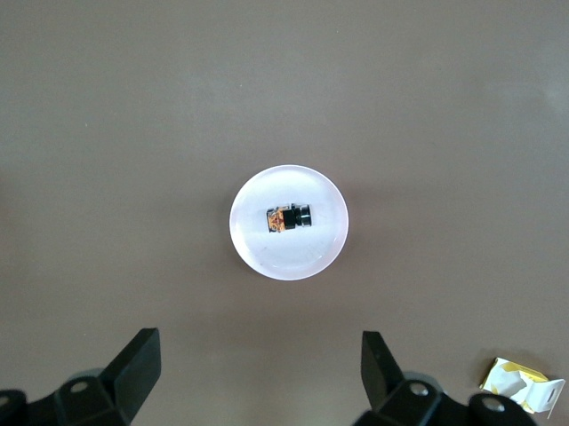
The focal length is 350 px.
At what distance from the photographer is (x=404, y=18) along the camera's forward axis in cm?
49.3

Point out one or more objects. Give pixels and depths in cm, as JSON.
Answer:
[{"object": "pink plate", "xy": [267, 252], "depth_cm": 55.8}]

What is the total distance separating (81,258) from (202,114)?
305 mm

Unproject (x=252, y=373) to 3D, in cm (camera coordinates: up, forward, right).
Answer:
(-28.1, 60.5, -6.1)

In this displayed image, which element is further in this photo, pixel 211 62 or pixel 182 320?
pixel 182 320

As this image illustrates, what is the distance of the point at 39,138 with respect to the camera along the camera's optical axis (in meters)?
0.514

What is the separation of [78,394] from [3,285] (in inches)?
24.14

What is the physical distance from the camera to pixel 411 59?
0.505 meters

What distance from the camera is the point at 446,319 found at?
0.594m

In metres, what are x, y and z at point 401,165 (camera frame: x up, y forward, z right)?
(0.077, 0.537, 0.179)

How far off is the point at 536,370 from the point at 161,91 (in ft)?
2.616

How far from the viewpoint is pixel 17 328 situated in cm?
57.6

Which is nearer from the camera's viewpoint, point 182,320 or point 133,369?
point 133,369

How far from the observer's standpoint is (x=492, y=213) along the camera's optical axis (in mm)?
557

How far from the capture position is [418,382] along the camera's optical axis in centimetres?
10.8

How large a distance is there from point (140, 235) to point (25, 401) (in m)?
0.465

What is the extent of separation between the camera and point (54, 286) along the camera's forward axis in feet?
1.844

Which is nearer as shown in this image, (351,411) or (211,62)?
(211,62)
